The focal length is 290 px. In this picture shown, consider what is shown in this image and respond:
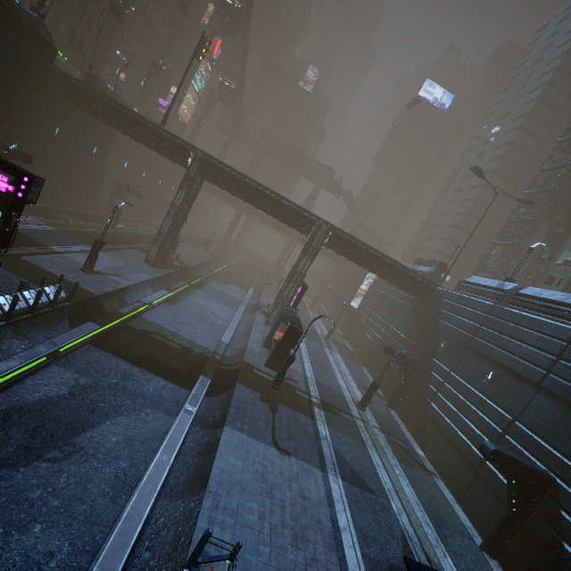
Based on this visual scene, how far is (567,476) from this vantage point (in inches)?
504

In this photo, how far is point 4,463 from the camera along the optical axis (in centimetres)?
831

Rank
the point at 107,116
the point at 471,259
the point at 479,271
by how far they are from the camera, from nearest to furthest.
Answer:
1. the point at 107,116
2. the point at 479,271
3. the point at 471,259

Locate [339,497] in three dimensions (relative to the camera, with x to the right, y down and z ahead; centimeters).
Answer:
(232, 913, 1230)

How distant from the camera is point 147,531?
849 cm

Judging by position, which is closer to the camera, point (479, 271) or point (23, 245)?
point (23, 245)

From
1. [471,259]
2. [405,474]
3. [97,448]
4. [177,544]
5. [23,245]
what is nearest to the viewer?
[177,544]

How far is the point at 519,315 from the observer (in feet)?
62.0

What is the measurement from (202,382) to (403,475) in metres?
12.7

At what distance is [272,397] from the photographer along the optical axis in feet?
56.2

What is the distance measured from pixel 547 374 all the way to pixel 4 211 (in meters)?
26.7

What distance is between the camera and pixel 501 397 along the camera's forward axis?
17516mm

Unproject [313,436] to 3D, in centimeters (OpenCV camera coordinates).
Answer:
(153, 822, 1552)

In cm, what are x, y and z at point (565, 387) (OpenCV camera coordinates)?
(1427, 521, 1456)

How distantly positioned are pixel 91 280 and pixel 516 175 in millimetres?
72301

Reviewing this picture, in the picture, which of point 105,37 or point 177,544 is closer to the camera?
point 177,544

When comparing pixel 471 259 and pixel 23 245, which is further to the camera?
pixel 471 259

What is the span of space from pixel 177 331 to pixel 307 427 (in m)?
11.5

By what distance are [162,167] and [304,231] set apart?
111 ft

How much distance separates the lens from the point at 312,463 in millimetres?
13453

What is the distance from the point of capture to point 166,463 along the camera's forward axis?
10062mm

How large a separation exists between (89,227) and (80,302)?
707 inches

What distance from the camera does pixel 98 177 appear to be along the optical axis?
1378 inches
